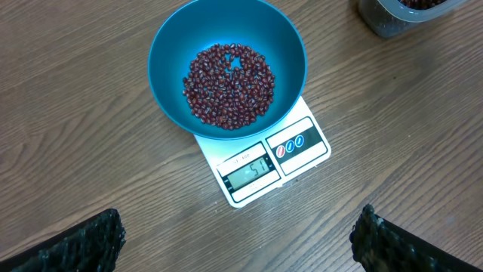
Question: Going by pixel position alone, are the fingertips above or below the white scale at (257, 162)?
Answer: Below.

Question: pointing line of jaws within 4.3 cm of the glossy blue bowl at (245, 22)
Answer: No.

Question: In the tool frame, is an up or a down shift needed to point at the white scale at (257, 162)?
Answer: Down.

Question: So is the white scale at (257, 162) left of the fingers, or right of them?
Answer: Right.

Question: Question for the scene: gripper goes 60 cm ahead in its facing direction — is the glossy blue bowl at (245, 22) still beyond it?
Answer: No.

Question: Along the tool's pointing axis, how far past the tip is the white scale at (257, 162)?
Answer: Approx. 7.9 in.

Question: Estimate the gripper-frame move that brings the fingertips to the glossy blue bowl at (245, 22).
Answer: Right 0.2 in, up 2.6 in and forward 10.5 in.

